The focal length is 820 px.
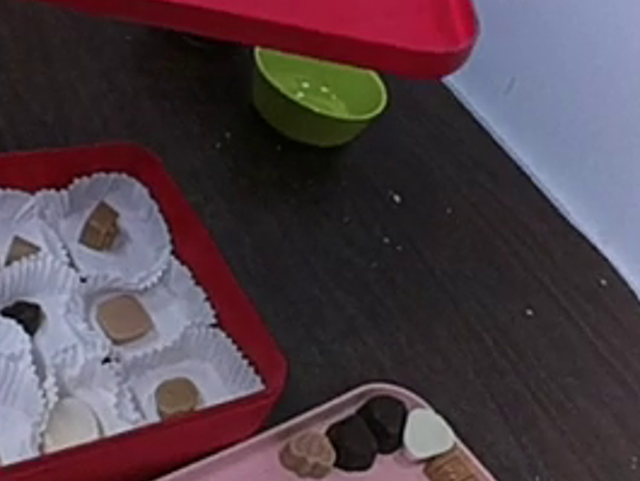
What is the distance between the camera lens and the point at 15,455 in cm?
36.3

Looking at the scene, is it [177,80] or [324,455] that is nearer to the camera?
[324,455]

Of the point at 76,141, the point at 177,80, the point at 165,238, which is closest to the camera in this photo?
the point at 165,238

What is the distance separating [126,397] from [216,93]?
0.320 meters

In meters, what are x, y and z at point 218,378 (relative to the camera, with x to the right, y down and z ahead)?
(-0.055, 0.074, 0.437)

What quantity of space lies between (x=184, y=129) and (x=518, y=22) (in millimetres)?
378

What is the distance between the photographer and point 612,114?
72.0cm

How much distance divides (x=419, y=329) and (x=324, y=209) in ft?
0.389

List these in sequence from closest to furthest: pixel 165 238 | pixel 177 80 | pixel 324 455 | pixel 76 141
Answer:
pixel 324 455 → pixel 165 238 → pixel 76 141 → pixel 177 80

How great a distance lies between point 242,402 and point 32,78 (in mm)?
320

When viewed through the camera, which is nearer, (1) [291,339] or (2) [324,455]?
(2) [324,455]

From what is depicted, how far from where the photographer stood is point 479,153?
2.491 feet

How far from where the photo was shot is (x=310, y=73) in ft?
2.253

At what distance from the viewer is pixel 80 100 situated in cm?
58.2

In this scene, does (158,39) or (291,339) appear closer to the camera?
(291,339)

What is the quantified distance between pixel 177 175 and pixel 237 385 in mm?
192

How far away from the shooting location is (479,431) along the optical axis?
1.668ft

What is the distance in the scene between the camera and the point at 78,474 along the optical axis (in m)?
0.347

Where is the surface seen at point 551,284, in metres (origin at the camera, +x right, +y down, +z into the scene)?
(0.188, 0.038, 0.653)

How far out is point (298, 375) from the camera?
488 millimetres

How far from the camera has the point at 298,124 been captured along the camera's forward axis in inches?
24.35

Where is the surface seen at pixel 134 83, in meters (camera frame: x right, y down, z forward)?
(-0.146, -0.119, 0.621)

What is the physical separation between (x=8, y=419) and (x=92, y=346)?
0.065 m
